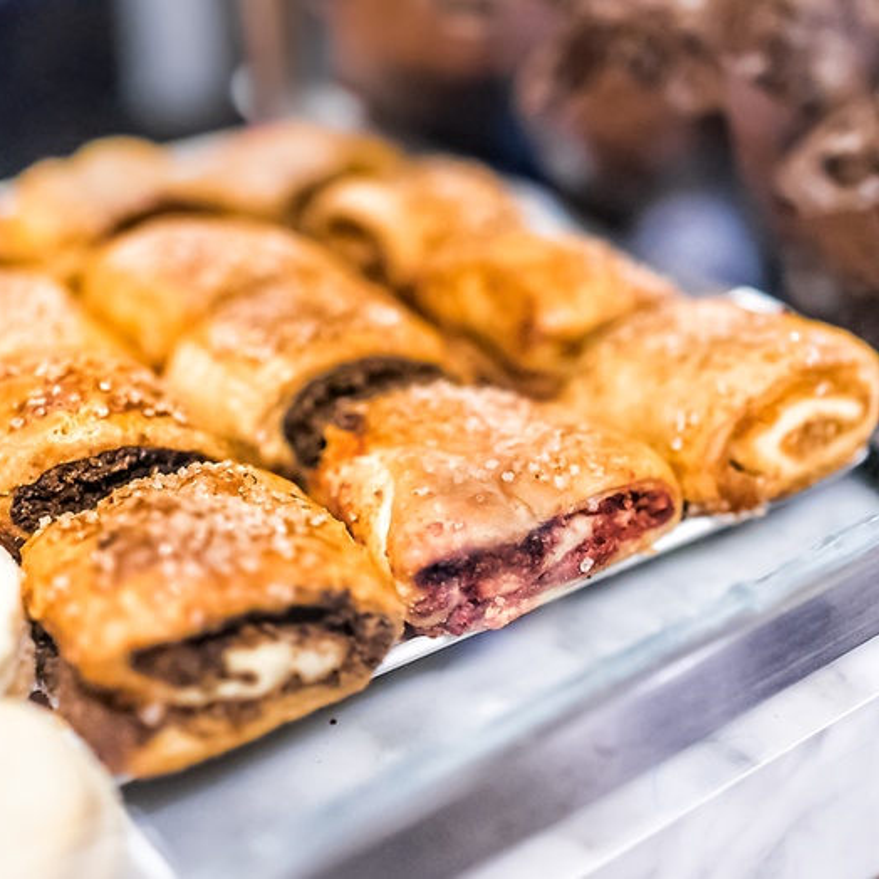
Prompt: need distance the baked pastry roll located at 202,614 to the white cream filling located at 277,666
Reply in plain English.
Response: I'd say 2.0 centimeters.

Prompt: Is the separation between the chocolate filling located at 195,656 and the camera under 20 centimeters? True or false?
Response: False.

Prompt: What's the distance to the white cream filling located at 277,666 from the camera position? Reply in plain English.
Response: Looks like 36.5 centimeters.

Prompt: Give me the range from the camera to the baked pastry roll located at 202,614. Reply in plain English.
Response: It's 35.4 centimeters away.

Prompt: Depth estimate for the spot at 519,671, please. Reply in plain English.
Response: That's 40.1 centimeters.

